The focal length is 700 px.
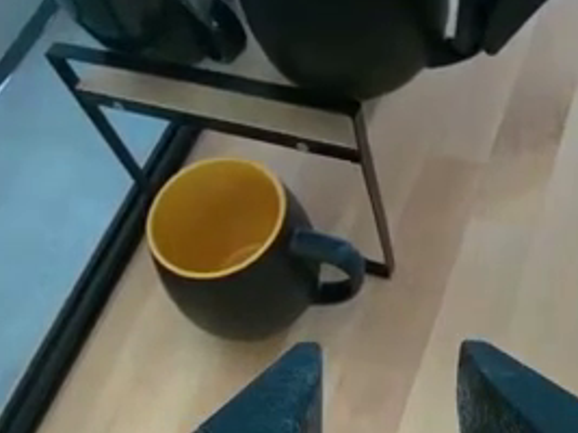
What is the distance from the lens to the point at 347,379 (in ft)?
1.517

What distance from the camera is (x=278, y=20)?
33.1 cm

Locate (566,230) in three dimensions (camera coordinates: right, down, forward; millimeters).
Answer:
(195, 10, 484)

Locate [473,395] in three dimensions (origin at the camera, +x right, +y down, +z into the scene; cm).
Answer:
(2.6, 2.5, 9.5)

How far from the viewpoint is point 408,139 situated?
55.7 centimetres

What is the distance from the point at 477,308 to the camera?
0.469m

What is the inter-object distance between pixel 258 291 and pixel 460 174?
0.200 metres

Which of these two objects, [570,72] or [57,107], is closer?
[570,72]

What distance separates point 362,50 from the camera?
1.110 feet

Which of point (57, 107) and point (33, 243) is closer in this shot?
point (33, 243)

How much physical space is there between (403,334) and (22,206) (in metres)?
1.443

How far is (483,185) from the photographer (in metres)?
0.519

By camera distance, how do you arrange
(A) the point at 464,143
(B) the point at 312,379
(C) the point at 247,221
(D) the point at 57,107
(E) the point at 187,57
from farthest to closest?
(D) the point at 57,107 > (A) the point at 464,143 > (C) the point at 247,221 > (E) the point at 187,57 > (B) the point at 312,379

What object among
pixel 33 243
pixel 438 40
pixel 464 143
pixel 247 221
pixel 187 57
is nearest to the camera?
pixel 438 40

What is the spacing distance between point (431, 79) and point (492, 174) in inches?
4.31

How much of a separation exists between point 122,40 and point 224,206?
0.407 feet

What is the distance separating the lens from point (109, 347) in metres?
0.517

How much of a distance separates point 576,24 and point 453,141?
15.6 cm

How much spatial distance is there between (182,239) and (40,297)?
1225mm

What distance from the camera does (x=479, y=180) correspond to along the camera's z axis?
20.57 inches

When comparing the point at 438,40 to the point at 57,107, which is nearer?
the point at 438,40

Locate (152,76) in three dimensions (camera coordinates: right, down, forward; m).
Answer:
(-0.080, -0.082, 0.423)

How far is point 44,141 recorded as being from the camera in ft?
5.961
